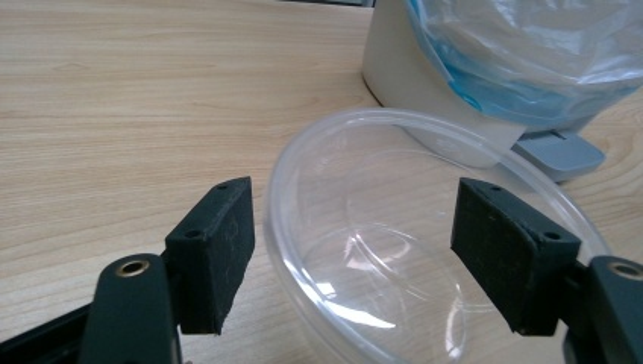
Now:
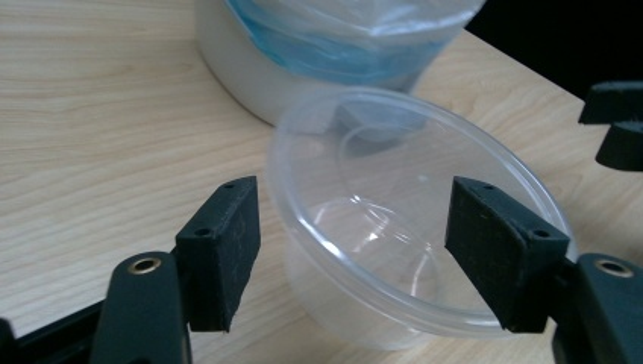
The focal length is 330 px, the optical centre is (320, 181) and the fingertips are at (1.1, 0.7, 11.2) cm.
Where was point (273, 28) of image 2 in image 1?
[479, 75]
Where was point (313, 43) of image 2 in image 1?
[515, 89]
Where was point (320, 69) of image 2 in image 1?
[513, 111]
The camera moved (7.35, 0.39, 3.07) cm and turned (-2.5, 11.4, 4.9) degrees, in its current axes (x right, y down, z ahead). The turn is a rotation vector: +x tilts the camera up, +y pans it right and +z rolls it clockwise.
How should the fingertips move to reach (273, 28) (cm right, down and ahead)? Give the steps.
Match in image 1: (479, 75)
Lens distortion: small
Corrected for the turn = (479, 75) rotated by (2.5, -11.4, -4.9) degrees = (397, 57)
Shift in x = 397 - 273 = 124 px
Pixels from centre = 397 - 320 = 77 px
Depth = (focal length * move right - pixels from centre * move ahead) / shift = (330 * 7.35 - 77 * 3.07) / 124 = (2425.5 - 236.39) / 124 = 2189.11 / 124 = 17.7 cm
Right of the camera = (x - centre x) * depth / focal length = (273 - 320) * 17.7 / 330 = -2.5 cm
Down from the camera = (y - centre y) * depth / focal length = (28 - 181) * 17.7 / 330 = -8.2 cm
Offset = (right, down, depth) - fingertips = (-2.5, -8.2, 17.7) - (1.1, 0.7, 11.2) = (-3.6, -8.9, 6.5) cm
Between the fingers? no
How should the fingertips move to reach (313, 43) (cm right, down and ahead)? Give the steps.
Match in image 1: (515, 89)
Lens distortion: small
Corrected for the turn = (515, 89) rotated by (2.5, -11.4, -4.9) degrees = (429, 70)
Shift in x = 429 - 313 = 116 px
Pixels from centre = 429 - 320 = 109 px
Depth = (focal length * move right - pixels from centre * move ahead) / shift = (330 * 7.35 - 109 * 3.07) / 116 = (2425.5 - 334.63) / 116 = 2090.87 / 116 = 18.0 cm
Right of the camera = (x - centre x) * depth / focal length = (313 - 320) * 18.0 / 330 = -0.4 cm
Down from the camera = (y - centre y) * depth / focal length = (43 - 181) * 18.0 / 330 = -7.5 cm
Offset = (right, down, depth) - fingertips = (-0.4, -7.5, 18.0) - (1.1, 0.7, 11.2) = (-1.5, -8.2, 6.8) cm
Between the fingers? no
